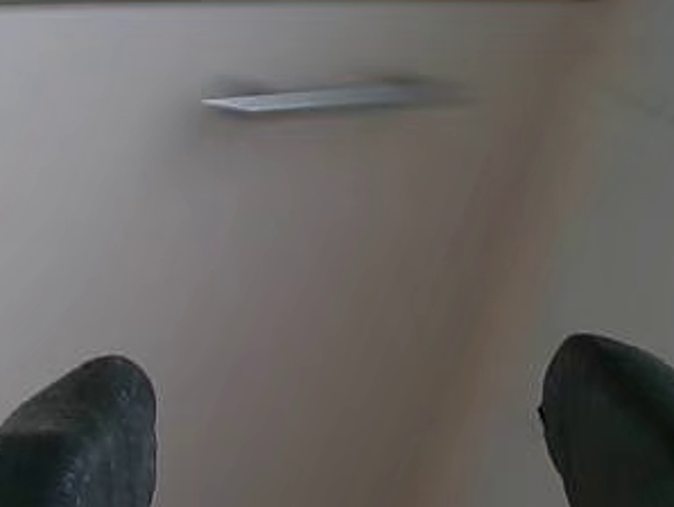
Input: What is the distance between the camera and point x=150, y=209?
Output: It's about 18.2 in away.
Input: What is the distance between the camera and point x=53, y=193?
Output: It's about 16.8 in away.
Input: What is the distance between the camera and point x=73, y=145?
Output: It's about 16.6 in away.
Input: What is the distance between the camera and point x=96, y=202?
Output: It's about 17.4 in away.
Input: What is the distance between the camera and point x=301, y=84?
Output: It's about 18.7 in away.
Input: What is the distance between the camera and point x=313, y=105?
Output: It's about 18.8 in away.
